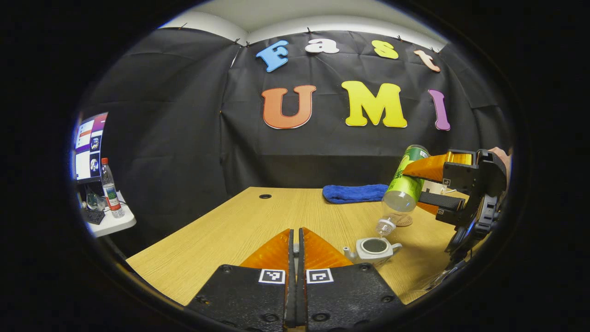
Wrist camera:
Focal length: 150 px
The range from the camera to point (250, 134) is 756mm.
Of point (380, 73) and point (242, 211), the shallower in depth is point (242, 211).
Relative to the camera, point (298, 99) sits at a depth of 700mm.
